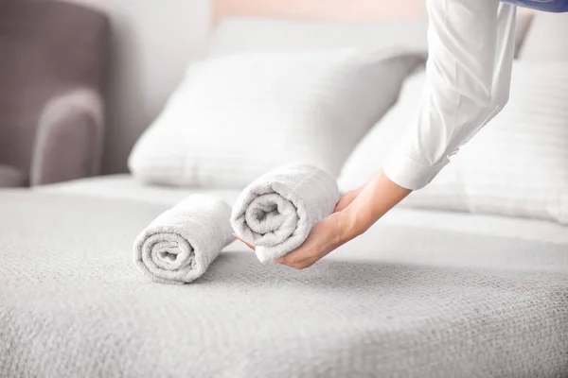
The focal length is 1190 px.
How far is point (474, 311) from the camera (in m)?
1.501
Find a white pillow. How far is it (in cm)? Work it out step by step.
Position in the image: (268, 114)
Edge pixels: (129, 160), (418, 60)
Apparent span = √((418 − 129)² + (160 − 60)²) = 306 px
Actual span ≈ 67.8 cm
Depth = focal length × actual span / apparent span = 1190 × 67.8 / 306 = 263.7 cm
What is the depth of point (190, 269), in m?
1.613
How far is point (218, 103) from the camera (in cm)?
266.4
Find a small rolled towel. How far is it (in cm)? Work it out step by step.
Position in the image: (283, 209)
Edge pixels: (242, 238), (330, 176)
Apparent span = √((330 − 242)² + (238 − 176)²) = 108 px
Actual span ≈ 14.6 cm
Depth = focal length × actual span / apparent span = 1190 × 14.6 / 108 = 160.9 cm
